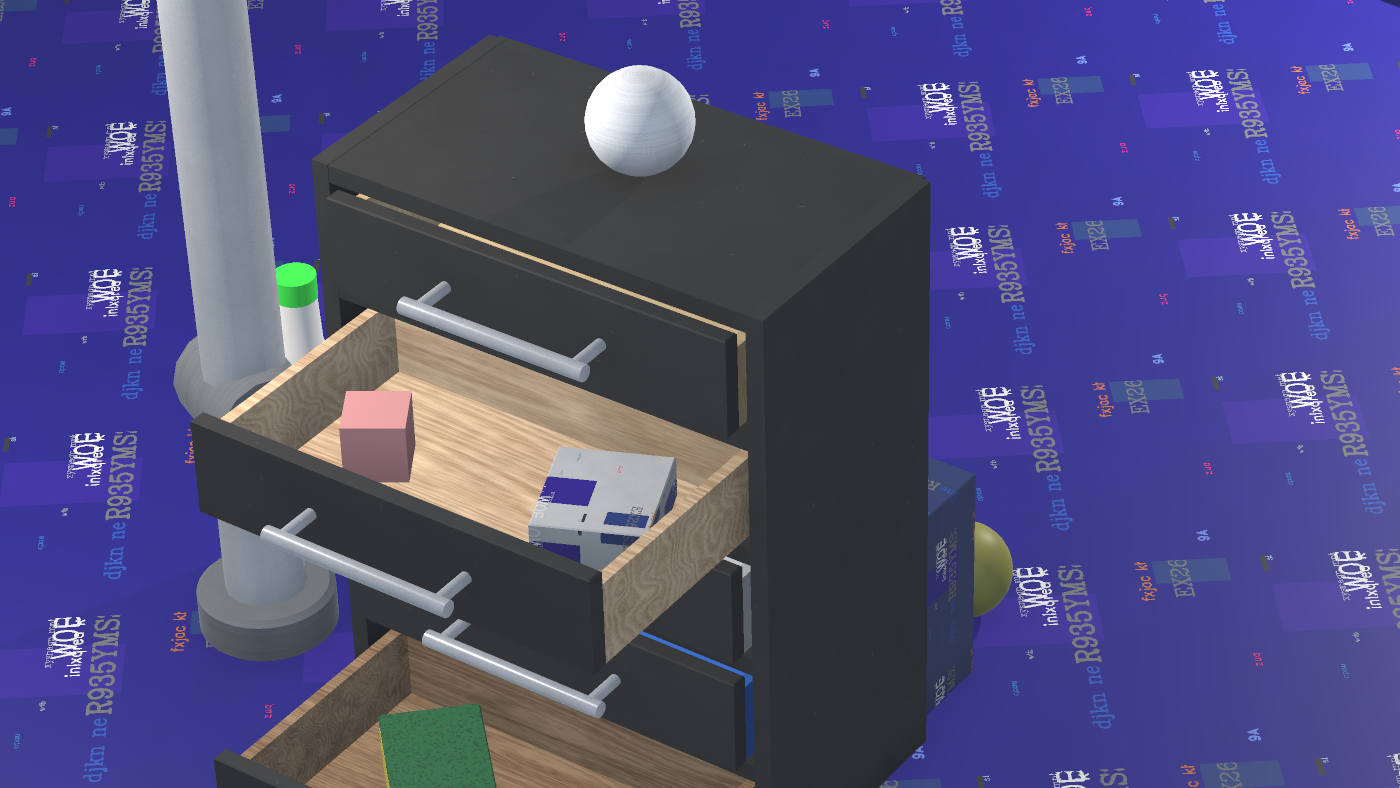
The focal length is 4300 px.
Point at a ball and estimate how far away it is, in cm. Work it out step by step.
Location: (640, 120)
Edges: (640, 65), (640, 176)
Span in pixels = 176 - 65 = 111 px
Real span ~ 6.6 cm
Depth = focal length * real span / span in pixels = 4300 * 6.6 / 111 = 255.7 cm
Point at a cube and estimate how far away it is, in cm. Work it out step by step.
Location: (378, 435)
Edges: (377, 391), (377, 481)
Span in pixels = 481 - 391 = 90 px
Real span ~ 5.5 cm
Depth = focal length * real span / span in pixels = 4300 * 5.5 / 90 = 262.8 cm
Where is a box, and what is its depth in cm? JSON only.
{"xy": [601, 503], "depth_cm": 254.9}
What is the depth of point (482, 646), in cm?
273.5
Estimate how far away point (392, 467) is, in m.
2.62
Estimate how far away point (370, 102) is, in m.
3.52
